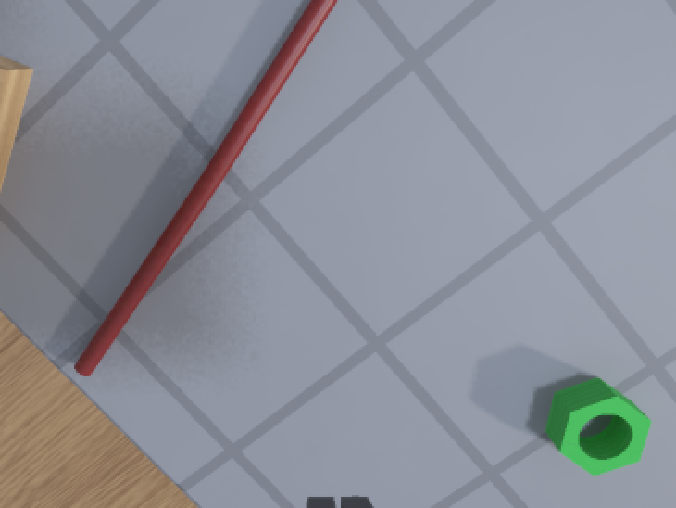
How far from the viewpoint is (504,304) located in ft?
0.577

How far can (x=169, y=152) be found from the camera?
0.518 feet

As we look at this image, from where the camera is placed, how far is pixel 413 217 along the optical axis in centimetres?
16.8

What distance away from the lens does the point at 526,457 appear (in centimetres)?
18.9

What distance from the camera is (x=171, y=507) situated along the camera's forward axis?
0.998 m

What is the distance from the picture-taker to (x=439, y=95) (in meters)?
0.160

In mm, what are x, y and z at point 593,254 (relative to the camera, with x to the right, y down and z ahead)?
(60, 0, 174)

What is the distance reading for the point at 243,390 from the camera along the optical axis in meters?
0.177

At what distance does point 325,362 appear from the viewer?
6.95 inches
